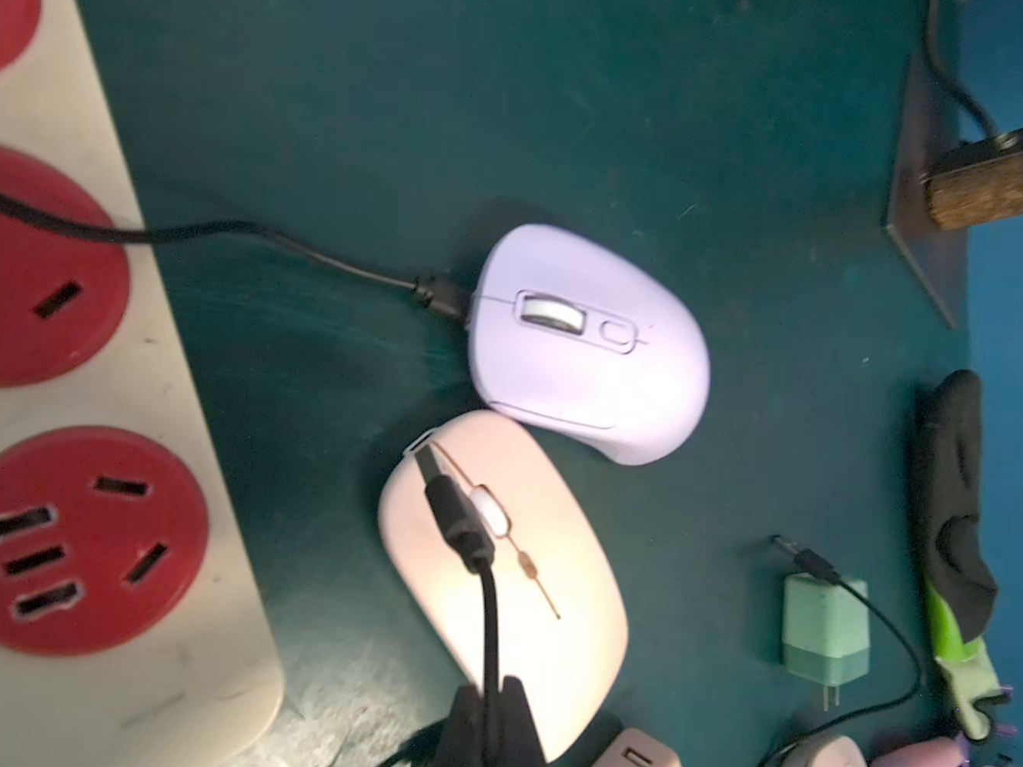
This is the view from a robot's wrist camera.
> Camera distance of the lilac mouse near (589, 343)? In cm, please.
15.2 cm.
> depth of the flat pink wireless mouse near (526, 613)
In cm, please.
14.5 cm.
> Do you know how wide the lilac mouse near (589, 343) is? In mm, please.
56 mm.
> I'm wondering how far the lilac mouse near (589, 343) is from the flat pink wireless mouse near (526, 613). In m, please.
0.074 m.
